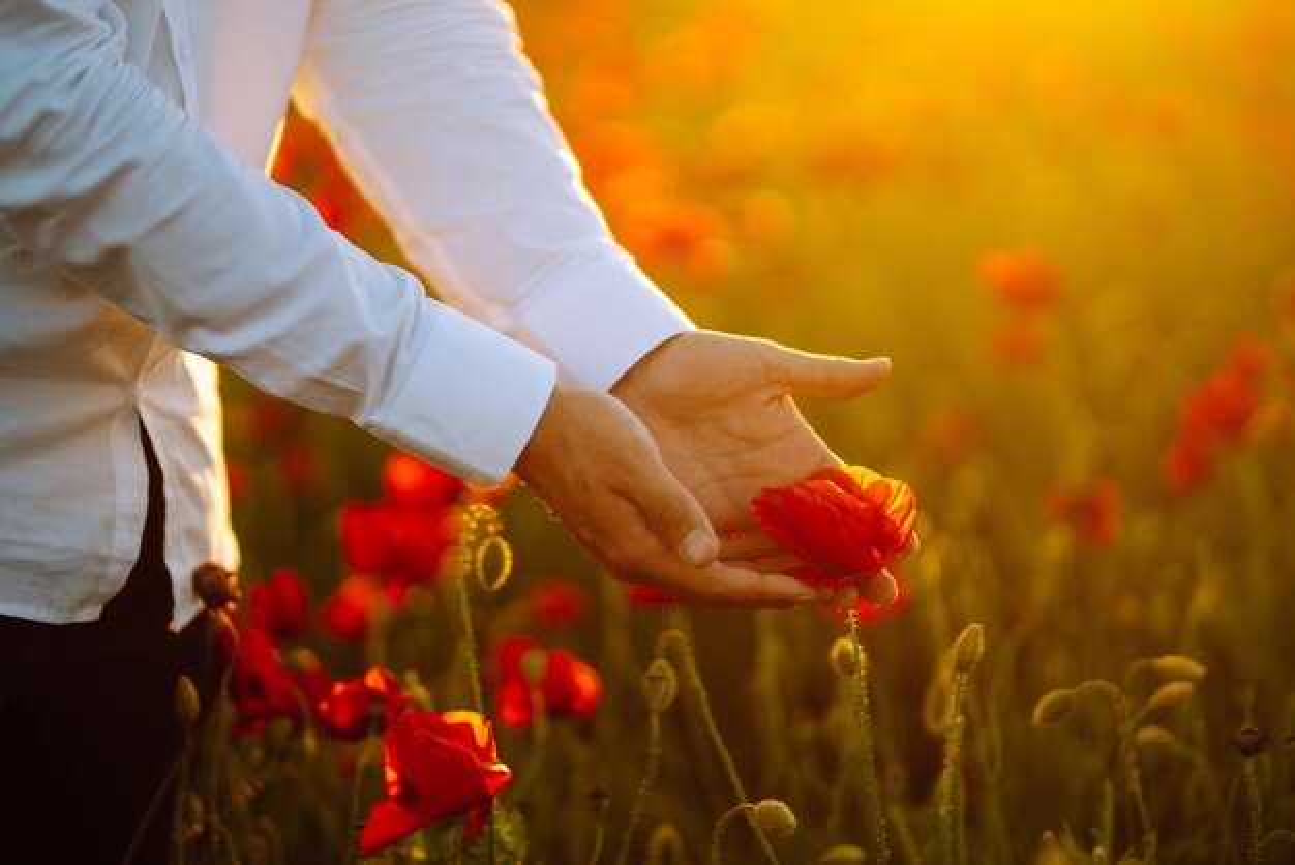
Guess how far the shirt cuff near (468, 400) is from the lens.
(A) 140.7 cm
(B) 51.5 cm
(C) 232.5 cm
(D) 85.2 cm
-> (A)
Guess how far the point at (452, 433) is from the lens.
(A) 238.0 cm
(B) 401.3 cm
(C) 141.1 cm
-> (C)
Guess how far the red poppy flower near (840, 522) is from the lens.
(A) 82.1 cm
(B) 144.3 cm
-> (B)
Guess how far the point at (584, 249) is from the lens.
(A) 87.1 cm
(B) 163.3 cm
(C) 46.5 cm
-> (B)
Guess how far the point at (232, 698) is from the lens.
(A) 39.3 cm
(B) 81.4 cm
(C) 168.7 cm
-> (C)
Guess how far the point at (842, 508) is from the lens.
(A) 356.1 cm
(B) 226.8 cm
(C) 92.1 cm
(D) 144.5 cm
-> (D)
